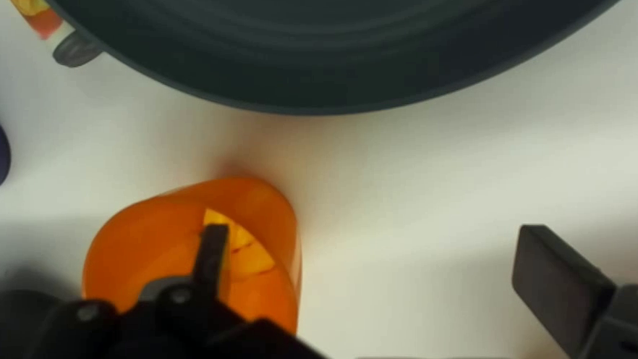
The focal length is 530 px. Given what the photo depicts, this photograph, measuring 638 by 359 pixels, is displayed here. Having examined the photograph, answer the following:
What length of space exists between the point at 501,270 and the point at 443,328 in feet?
0.13

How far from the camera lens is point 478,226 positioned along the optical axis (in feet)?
0.79

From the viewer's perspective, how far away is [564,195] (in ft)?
0.76

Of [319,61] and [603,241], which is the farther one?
[603,241]

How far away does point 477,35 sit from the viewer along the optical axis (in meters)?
0.17

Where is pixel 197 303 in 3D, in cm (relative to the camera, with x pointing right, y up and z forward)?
(-2.6, -2.7, 11.2)

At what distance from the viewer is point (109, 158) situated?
0.838 ft

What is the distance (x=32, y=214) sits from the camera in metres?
0.27

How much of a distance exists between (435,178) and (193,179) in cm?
11.2

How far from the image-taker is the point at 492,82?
222mm

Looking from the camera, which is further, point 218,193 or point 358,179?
point 358,179

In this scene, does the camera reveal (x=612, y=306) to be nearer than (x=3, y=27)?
Yes

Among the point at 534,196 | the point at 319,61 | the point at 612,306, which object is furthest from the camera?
the point at 534,196

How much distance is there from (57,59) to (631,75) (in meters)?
0.23

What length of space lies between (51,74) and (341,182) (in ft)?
0.49

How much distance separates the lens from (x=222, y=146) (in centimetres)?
24.6

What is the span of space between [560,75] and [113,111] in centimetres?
19.6

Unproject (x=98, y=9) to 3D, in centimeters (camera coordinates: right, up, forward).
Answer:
(-7.8, 6.0, 18.1)

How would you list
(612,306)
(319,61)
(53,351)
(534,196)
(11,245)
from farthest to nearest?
(11,245) → (534,196) → (319,61) → (612,306) → (53,351)

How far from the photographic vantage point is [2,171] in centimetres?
25.8

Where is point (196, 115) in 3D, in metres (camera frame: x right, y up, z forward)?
(-0.057, 0.030, 0.243)

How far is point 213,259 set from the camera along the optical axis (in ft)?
0.43

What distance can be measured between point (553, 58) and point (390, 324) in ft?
0.45
